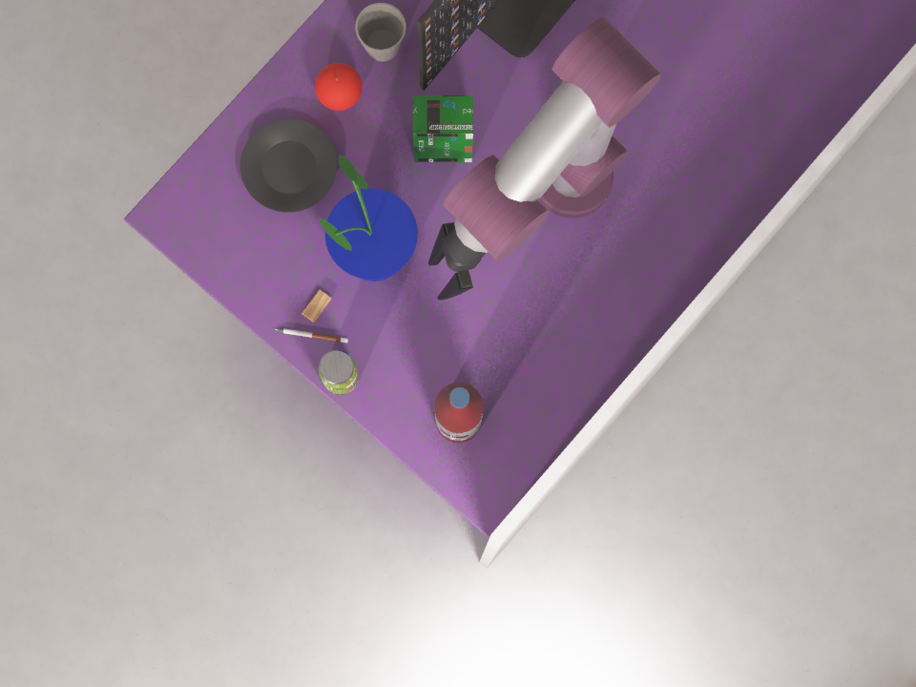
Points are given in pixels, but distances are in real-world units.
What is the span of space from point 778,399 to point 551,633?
2.205 ft

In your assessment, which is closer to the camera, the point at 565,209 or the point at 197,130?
the point at 565,209

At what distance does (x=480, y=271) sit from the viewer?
3161 millimetres

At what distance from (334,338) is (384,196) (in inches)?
10.28

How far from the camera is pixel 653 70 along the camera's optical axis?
101.81 inches

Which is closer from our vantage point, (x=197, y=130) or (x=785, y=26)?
(x=785, y=26)

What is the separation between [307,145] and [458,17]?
390mm

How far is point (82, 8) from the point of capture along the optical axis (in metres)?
4.02

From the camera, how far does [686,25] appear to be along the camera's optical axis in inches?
127.16

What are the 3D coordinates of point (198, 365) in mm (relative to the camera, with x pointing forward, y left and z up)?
(3905, 536, -46)

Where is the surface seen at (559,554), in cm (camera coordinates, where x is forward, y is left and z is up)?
(385.0, -20.7, -43.1)

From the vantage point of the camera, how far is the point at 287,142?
3.19 meters

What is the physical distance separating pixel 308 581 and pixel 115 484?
0.44 metres

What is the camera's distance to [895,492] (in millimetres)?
3873

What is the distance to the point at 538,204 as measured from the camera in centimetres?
267.2

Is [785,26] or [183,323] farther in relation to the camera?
[183,323]

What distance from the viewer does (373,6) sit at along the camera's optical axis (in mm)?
3134
